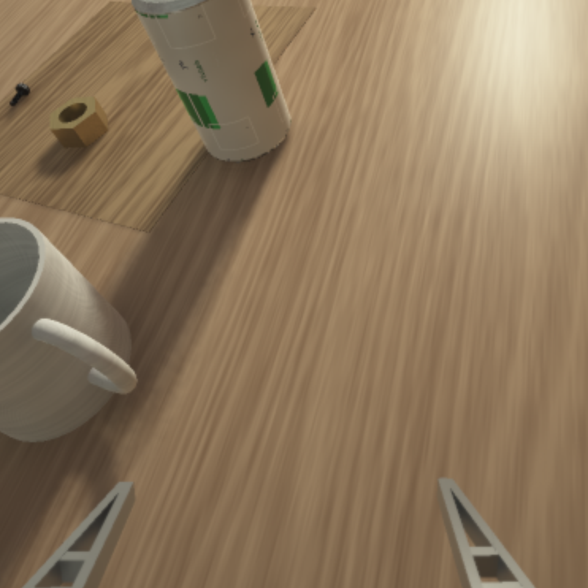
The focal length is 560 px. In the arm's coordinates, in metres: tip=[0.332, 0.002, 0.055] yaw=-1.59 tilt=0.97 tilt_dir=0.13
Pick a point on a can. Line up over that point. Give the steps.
Can: pixel (214, 53)
Going straight down, the gripper lands at: (353, 557)
Offset right in the picture ≈ -0.055 m
Offset up in the picture ≈ 0.248 m
Picture right, in the arm's axes = (cos(yaw), sin(yaw)) = (cos(-1.59), sin(-1.59)) = (-0.019, -1.000)
Picture up, in the arm's axes = (-sin(yaw), cos(yaw)) = (1.000, -0.019)
Move = offset right × picture right + offset up × picture up = -0.055 × (-0.019, -1.000) + 0.248 × (1.000, -0.019) = (0.249, 0.050) m
Goal = tip + move = (0.332, 0.002) + (0.249, 0.050) = (0.581, 0.052) m
Length of the move = √(0.249² + 0.050²) = 0.254 m
Lined up to begin with (within 0.02 m)? 0.254 ≥ 0.02, so no
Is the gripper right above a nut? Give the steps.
Nut: pixel (83, 127)
Going straight down, the gripper lands at: (353, 557)
Offset right in the picture ≈ -0.200 m
Offset up in the picture ≈ 0.306 m
Picture right, in the arm's axes = (cos(yaw), sin(yaw)) = (cos(-1.59), sin(-1.59)) = (-0.019, -1.000)
Picture up, in the arm's axes = (-sin(yaw), cos(yaw)) = (1.000, -0.019)
Move = offset right × picture right + offset up × picture up = -0.200 × (-0.019, -1.000) + 0.306 × (1.000, -0.019) = (0.310, 0.194) m
Goal = tip + move = (0.332, 0.002) + (0.310, 0.194) = (0.642, 0.196) m
Length of the move = √(0.310² + 0.194²) = 0.366 m
Lined up (within 0.02 m)? 0.366 ≥ 0.02, so no
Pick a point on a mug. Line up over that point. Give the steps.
Mug: pixel (16, 352)
Going straight down, the gripper lands at: (353, 557)
Offset right in the picture ≈ -0.134 m
Offset up in the picture ≈ 0.075 m
Picture right, in the arm's axes = (cos(yaw), sin(yaw)) = (cos(-1.59), sin(-1.59)) = (-0.019, -1.000)
Picture up, in the arm's axes = (-sin(yaw), cos(yaw)) = (1.000, -0.019)
Move = offset right × picture right + offset up × picture up = -0.134 × (-0.019, -1.000) + 0.075 × (1.000, -0.019) = (0.078, 0.133) m
Goal = tip + move = (0.332, 0.002) + (0.078, 0.133) = (0.410, 0.135) m
Length of the move = √(0.078² + 0.133²) = 0.154 m
Lined up to begin with (within 0.02 m)? 0.154 ≥ 0.02, so no
